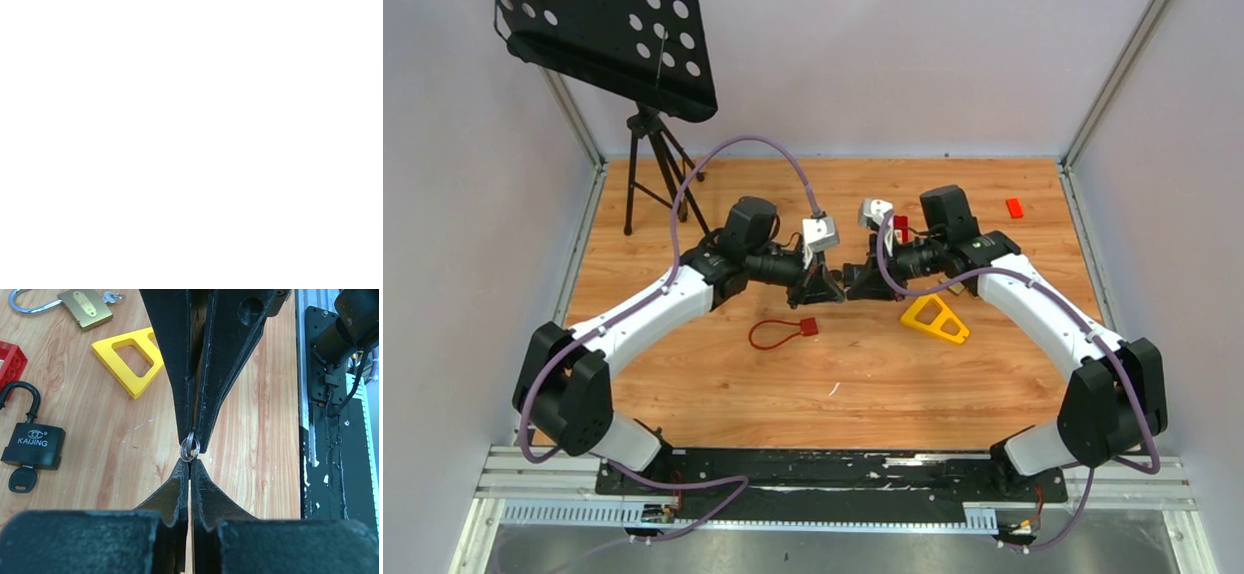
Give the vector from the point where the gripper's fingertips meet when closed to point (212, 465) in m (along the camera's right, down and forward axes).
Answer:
(0.032, 0.028, 0.202)

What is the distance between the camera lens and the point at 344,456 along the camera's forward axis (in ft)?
1.31

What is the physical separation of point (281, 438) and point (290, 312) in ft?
0.84

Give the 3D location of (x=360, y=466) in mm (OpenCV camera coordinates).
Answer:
(271, 55, 398)

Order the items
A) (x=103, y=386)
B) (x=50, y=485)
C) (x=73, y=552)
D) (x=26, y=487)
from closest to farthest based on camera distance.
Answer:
(x=73, y=552)
(x=26, y=487)
(x=50, y=485)
(x=103, y=386)

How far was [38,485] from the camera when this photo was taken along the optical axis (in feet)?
0.98

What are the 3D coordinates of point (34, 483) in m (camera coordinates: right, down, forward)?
(-0.172, 0.057, 0.284)

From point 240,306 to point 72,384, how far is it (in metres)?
0.32

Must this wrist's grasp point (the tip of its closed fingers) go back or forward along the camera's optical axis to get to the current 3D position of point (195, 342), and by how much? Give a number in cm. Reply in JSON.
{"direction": "back", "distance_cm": 4.9}

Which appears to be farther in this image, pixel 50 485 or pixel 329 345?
pixel 329 345

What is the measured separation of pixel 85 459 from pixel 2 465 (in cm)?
9.3

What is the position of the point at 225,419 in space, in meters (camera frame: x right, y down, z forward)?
(0.053, -0.018, 0.378)

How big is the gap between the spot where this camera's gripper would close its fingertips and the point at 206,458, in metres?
0.21

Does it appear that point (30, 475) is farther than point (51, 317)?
No

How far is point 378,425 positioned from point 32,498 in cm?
53.2

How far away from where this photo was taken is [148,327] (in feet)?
1.32

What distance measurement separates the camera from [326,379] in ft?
1.39

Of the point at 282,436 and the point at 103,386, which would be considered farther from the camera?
the point at 282,436

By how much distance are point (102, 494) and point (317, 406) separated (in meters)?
0.36

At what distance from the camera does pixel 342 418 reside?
42.1cm

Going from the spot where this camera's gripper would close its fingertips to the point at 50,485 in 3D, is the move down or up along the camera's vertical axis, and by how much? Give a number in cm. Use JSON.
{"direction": "down", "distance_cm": 4.5}

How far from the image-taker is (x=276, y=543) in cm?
3.2

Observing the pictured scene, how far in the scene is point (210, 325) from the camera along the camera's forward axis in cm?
9.0

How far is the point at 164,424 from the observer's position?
14.01 inches

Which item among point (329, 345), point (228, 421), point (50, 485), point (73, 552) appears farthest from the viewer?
point (329, 345)

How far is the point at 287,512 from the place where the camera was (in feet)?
1.16

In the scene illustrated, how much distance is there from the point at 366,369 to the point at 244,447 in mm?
297
